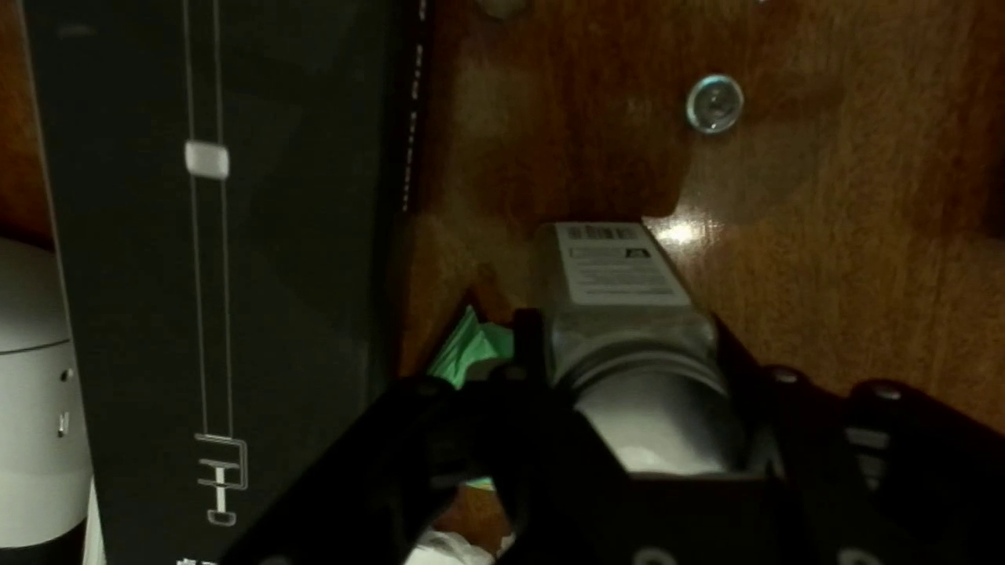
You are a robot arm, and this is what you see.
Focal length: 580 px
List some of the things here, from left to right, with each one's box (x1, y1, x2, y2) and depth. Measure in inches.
1. white cylindrical container: [0, 239, 92, 549], 7.1 in
2. black box: [24, 0, 428, 565], 5.7 in

